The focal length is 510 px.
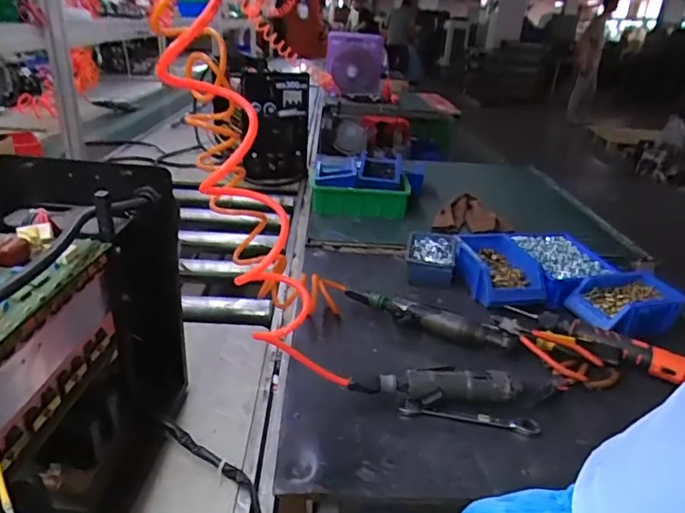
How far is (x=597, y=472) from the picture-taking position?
26.6 cm

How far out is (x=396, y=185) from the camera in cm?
123.0

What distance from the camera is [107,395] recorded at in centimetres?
56.2

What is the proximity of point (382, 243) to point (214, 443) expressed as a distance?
0.624 meters

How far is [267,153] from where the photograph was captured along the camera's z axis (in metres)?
1.497

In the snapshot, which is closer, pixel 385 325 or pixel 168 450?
pixel 168 450

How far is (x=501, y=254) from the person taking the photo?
974 mm

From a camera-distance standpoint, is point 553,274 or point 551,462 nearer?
point 551,462

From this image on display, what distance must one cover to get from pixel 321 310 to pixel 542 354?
1.152ft

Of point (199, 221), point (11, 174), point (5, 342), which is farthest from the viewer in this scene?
point (199, 221)

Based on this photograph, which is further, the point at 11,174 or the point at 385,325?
the point at 385,325

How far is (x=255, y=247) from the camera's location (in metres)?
1.178

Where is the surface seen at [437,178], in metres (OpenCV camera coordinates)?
(0.300, -0.249, 1.601)

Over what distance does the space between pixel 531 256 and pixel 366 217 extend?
0.439m

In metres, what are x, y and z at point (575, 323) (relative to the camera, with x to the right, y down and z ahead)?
(0.368, 0.106, 0.799)

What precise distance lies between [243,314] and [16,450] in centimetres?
54.0

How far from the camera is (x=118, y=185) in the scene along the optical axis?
0.555m

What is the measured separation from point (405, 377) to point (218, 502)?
0.906 feet

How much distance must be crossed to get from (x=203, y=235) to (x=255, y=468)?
27.46 inches

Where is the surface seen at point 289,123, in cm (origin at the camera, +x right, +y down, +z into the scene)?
(-16.7, -42.2, 160.1)

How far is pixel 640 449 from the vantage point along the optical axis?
25.1 centimetres

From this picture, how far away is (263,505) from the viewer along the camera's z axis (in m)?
0.528

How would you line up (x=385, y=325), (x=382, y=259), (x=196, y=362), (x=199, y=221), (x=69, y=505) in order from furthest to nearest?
(x=199, y=221), (x=382, y=259), (x=385, y=325), (x=196, y=362), (x=69, y=505)
